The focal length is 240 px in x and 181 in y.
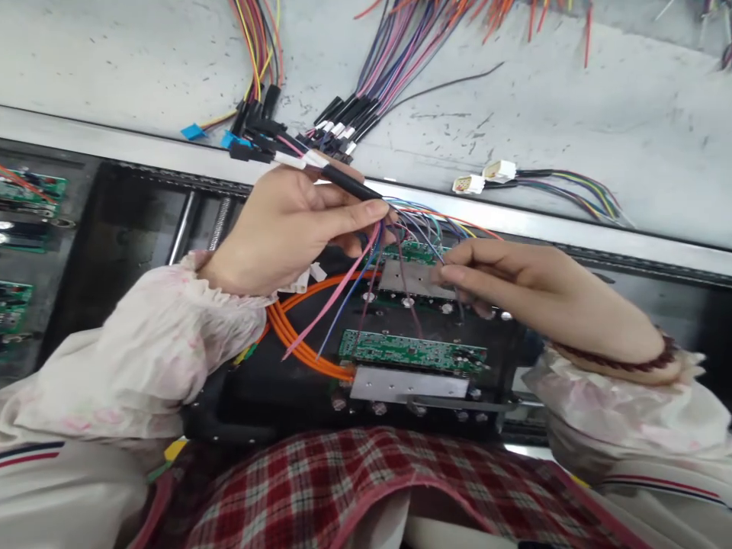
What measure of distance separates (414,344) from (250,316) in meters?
0.180

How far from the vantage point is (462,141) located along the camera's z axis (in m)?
0.278

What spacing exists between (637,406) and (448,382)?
0.406 ft

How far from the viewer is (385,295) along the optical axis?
256 mm

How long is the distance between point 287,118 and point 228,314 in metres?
0.281

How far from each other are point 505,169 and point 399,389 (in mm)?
323

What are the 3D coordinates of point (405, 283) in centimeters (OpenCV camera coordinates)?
(3.6, 1.1, 22.8)

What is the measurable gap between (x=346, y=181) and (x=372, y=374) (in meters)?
0.217

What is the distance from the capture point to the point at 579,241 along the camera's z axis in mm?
289

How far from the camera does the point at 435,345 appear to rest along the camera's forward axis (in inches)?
10.50

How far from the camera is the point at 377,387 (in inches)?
8.88

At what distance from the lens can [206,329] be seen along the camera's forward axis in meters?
0.137

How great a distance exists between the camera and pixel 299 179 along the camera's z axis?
0.137m

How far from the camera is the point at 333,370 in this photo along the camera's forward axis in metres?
0.230

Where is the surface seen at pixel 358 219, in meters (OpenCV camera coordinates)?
(-0.005, -0.044, 0.145)

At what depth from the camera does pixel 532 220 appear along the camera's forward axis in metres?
0.285

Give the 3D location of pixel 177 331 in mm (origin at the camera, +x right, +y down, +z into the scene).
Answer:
(-101, 41, 122)
